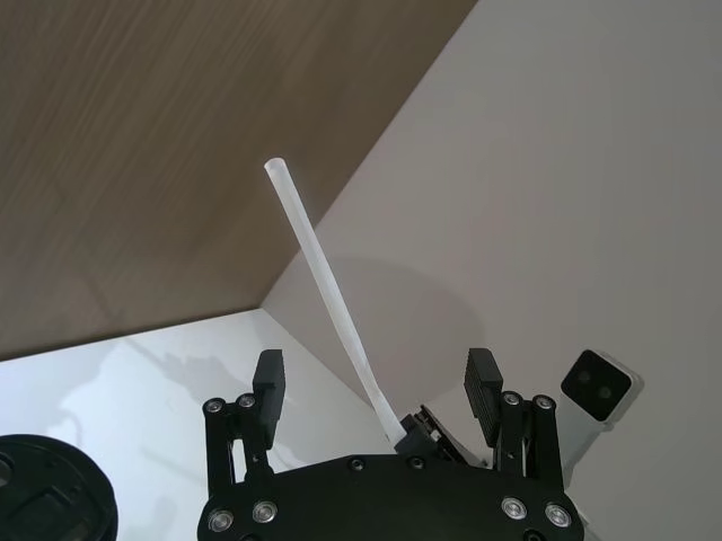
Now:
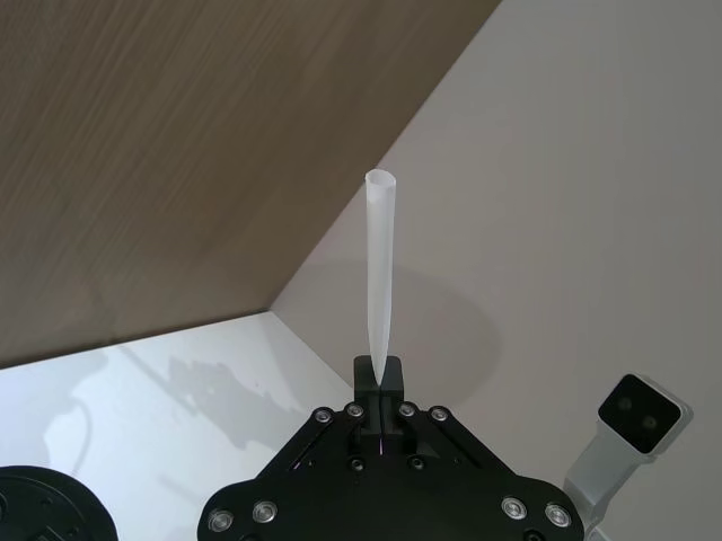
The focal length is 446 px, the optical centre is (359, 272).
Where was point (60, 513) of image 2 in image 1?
[63, 474]
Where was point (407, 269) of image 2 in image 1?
[393, 264]
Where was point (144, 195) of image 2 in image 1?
[136, 194]
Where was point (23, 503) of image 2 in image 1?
[30, 464]
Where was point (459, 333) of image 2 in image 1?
[444, 323]
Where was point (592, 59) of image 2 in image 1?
[562, 58]
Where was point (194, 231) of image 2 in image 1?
[184, 229]
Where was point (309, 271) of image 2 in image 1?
[299, 267]
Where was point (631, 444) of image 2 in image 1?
[589, 414]
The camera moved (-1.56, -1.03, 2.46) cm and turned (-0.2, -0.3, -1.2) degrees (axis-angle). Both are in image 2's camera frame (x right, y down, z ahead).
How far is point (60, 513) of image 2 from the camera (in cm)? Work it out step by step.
In image 1: (63, 474)
Lens distortion: small
Without the rotation = (63, 474) rotated by (0.2, 0.3, 1.2) degrees = (63, 465)
Parallax in y = 465 - 513 = -48 px
Pixels from centre = 465 - 272 = 193 px
Depth = (focal length * move down - pixels from centre * move ahead) / parallax = (446 * (-1.03) - 193 * 2.46) / (-48) = (-459.38 - 474.78) / (-48) = -934.16 / (-48) = 19.5 cm
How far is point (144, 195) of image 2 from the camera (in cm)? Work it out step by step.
In image 1: (136, 194)
Lens distortion: small
Without the rotation = (136, 194) rotated by (0.2, 0.3, 1.2) degrees = (140, 188)
Parallax in y = 188 - 195 = -7 px, too small to triangulate
Depth by eye ~ 35.4 cm
